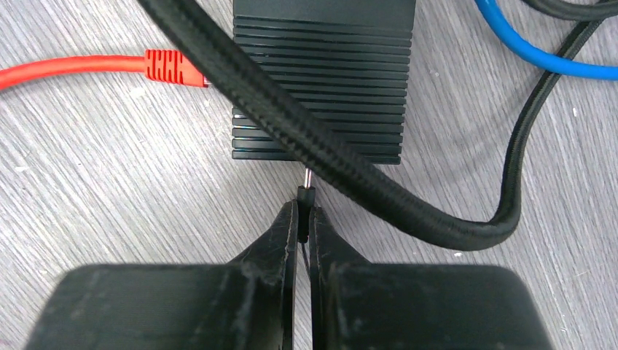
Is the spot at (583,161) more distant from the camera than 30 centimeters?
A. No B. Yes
A. No
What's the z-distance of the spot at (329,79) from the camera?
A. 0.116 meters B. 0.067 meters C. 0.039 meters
A. 0.116 meters
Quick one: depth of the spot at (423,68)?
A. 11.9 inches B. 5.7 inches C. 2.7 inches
B. 5.7 inches
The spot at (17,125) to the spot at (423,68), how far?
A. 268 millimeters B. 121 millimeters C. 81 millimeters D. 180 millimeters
D. 180 millimeters
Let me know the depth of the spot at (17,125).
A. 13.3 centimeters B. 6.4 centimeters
A. 13.3 centimeters
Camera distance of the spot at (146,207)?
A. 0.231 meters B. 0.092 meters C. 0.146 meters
C. 0.146 meters
